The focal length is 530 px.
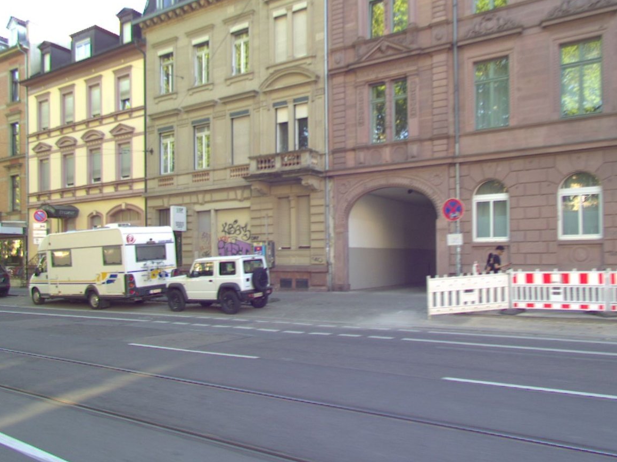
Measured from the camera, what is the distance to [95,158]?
1150 inches

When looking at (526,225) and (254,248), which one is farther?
(254,248)

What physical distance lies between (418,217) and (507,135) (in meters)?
10.4

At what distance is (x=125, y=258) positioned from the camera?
1742 cm

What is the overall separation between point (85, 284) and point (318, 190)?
9.16m

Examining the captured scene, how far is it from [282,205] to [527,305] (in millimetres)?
11254

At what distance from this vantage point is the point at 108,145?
28.3 m

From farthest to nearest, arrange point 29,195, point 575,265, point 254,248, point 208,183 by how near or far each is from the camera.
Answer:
point 29,195 > point 208,183 > point 254,248 > point 575,265

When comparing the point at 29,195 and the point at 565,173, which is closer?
the point at 565,173

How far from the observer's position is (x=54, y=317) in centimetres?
1652

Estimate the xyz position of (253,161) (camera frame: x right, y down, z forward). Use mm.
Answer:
(-2230, -2690, 21387)

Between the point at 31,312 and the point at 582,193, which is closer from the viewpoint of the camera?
the point at 582,193

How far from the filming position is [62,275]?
19.4 metres

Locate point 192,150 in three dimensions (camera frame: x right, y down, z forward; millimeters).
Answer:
(-5384, -3645, 24767)

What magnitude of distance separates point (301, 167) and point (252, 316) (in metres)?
6.62

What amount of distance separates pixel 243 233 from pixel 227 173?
8.76ft

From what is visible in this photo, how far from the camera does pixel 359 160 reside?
19.9 metres

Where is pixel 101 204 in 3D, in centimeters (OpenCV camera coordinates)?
(-1115, -139, 2843)

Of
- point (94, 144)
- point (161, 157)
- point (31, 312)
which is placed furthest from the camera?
point (94, 144)

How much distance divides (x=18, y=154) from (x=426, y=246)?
2554 centimetres

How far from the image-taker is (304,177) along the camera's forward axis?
2006cm

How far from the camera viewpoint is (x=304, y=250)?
2148 centimetres

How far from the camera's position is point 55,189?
3080 centimetres
